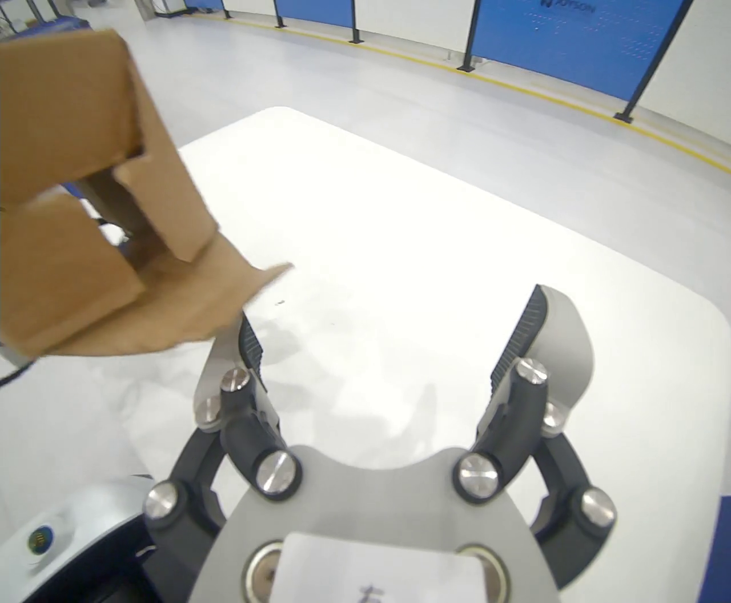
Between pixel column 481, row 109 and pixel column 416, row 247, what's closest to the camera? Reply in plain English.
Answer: Pixel column 416, row 247, by the look of it.
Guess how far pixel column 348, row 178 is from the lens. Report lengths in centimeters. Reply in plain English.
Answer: 51.6 cm.
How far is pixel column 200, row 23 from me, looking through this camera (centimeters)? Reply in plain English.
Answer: Depth: 401.8 cm.
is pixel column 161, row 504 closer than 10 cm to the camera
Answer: Yep.
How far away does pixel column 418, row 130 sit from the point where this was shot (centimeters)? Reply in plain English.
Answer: Maybe 200.6 cm.
